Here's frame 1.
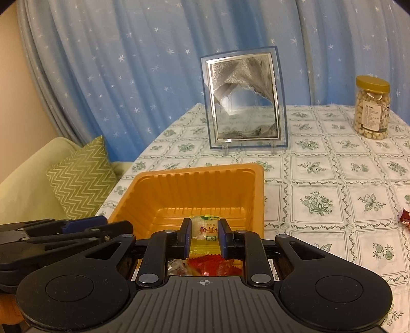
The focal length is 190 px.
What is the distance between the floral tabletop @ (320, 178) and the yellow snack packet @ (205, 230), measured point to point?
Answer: Straight line: 25.8 centimeters.
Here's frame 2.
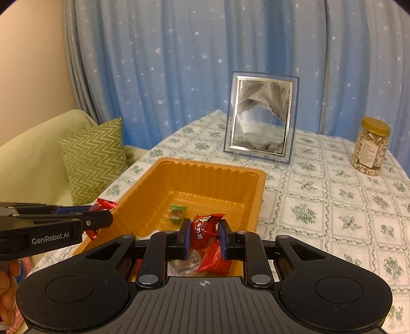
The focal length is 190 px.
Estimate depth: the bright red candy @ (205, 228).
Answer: Approximately 13.0 centimeters.
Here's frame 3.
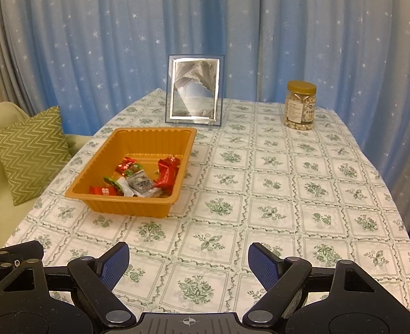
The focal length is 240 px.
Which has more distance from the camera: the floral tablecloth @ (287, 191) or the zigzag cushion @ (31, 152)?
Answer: The zigzag cushion is farther.
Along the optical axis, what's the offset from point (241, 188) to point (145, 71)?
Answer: Point (145, 71) sits 50.5 centimeters further back.
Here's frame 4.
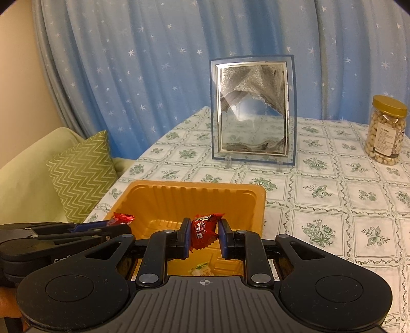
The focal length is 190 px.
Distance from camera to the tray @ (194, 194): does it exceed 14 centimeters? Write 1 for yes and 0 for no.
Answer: 1
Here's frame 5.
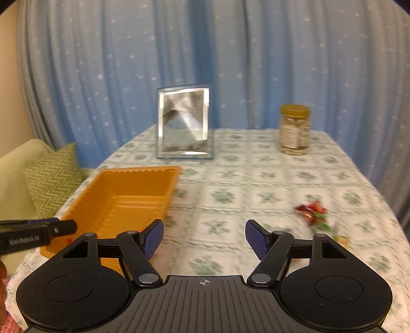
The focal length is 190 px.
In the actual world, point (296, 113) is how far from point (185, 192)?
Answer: Roughly 36.9 centimeters.
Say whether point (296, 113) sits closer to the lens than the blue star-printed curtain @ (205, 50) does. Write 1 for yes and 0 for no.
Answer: 1
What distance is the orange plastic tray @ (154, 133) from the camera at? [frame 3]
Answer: About 59.2 centimeters from the camera.
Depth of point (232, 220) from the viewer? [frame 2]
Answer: Looks like 32.6 centimeters.
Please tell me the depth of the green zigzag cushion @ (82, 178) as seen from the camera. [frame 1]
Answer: Depth: 77.0 centimeters.
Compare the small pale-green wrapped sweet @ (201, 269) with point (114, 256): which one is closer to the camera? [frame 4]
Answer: Point (114, 256) is closer.
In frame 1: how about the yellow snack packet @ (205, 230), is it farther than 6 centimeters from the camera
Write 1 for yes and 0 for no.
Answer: 1
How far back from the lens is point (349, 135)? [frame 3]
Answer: The depth is 69.2 centimeters.
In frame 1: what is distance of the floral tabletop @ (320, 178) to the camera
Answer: About 28.7 centimeters.
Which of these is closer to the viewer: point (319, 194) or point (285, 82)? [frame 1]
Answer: Point (319, 194) is closest.
